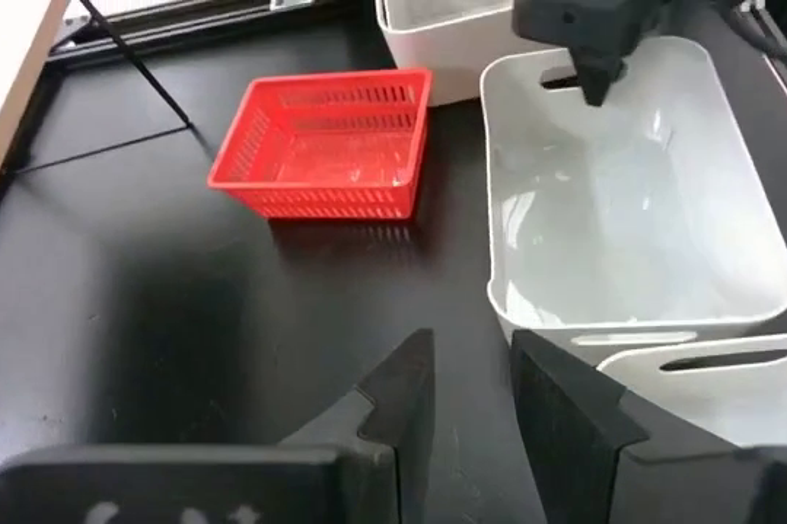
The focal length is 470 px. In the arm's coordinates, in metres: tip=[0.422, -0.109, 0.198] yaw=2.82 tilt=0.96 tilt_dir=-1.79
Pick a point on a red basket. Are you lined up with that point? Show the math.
Red basket: pixel (318, 159)
Where the gripper would land if it went straight down: (498, 486)
Error right in the picture ≈ -0.132 m
Error up in the picture ≈ 0.256 m
Picture right, in the arm's axes = (cos(yaw), sin(yaw)) = (cos(2.82), sin(2.82)) = (-0.949, 0.316)
Picture up, in the arm's axes = (-sin(yaw), cos(yaw)) = (-0.316, -0.949)
Move = error right * picture right + error up * picture up = -0.132 * (-0.949, 0.316) + 0.256 * (-0.316, -0.949) = (0.044, -0.285) m
Goal = tip + move = (0.422, -0.109) + (0.044, -0.285) = (0.466, -0.394) m
Length of the move = sqrt(0.044^2 + (-0.285)^2) = 0.288 m
Lined up (within 0.02 m)? 0.288 >= 0.02, so no
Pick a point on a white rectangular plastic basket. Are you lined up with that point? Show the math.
White rectangular plastic basket: pixel (641, 261)
Where the gripper would land if it went straight down: (498, 486)
Error right in the picture ≈ 0.103 m
Error up in the picture ≈ 0.130 m
Picture right, in the arm's axes = (cos(yaw), sin(yaw)) = (cos(2.82), sin(2.82)) = (-0.949, 0.316)
Picture up, in the arm's axes = (-sin(yaw), cos(yaw)) = (-0.316, -0.949)
Move = error right * picture right + error up * picture up = 0.103 * (-0.949, 0.316) + 0.130 * (-0.316, -0.949) = (-0.139, -0.091) m
Goal = tip + move = (0.422, -0.109) + (-0.139, -0.091) = (0.283, -0.200) m
Length of the move = sqrt((-0.139)^2 + (-0.091)^2) = 0.166 m
Lined up (within 0.02 m)? 0.166 >= 0.02, so no
